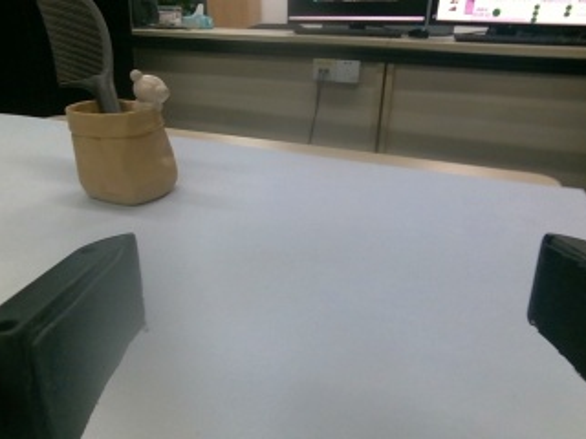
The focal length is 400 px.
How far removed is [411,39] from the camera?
139.5 centimetres

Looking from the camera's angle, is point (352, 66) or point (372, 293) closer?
point (372, 293)

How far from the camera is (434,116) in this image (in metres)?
1.42

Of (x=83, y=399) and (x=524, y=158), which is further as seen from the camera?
(x=524, y=158)

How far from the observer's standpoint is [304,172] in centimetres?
41.4

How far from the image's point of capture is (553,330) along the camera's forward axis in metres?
0.08

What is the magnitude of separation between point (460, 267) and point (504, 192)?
0.15 m

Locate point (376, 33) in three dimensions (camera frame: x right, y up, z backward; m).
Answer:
(0.321, 0.713, -1.516)

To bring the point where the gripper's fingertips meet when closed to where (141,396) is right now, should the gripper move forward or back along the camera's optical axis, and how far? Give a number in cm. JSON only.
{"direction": "forward", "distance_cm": 6.6}

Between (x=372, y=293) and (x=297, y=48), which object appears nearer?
(x=372, y=293)

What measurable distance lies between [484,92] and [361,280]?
1.31m

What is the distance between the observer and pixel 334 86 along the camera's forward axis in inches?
59.24

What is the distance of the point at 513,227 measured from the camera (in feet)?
1.03

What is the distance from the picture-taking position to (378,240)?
0.30 metres

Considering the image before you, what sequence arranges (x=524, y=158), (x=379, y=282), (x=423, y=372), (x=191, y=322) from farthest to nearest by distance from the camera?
(x=524, y=158) > (x=379, y=282) > (x=191, y=322) > (x=423, y=372)

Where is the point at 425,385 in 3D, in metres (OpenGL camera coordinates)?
(0.062, -0.077, -0.183)

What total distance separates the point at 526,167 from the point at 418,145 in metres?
0.38

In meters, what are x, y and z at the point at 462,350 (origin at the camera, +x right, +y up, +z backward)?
(0.086, -0.067, -0.200)

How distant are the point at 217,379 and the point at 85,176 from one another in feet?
0.78

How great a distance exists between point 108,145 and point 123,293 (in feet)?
0.91

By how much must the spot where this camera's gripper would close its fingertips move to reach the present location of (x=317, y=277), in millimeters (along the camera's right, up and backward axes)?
(6, -31, -144)

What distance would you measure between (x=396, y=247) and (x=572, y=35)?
5.524 ft

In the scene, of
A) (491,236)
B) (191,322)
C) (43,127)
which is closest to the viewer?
(191,322)

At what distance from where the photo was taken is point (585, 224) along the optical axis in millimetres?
319

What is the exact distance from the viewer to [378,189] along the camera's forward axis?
0.38 metres

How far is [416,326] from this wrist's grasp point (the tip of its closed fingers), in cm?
12.9

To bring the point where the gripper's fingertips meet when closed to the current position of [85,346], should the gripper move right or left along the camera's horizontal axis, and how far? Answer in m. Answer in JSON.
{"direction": "left", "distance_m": 0.045}
